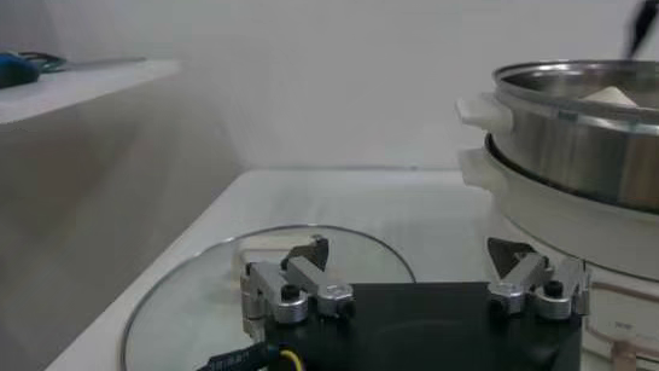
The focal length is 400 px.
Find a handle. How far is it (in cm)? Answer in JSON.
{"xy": [483, 111], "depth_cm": 36.0}
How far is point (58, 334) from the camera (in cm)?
90.0
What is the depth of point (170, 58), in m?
0.69
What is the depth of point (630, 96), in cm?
47.4
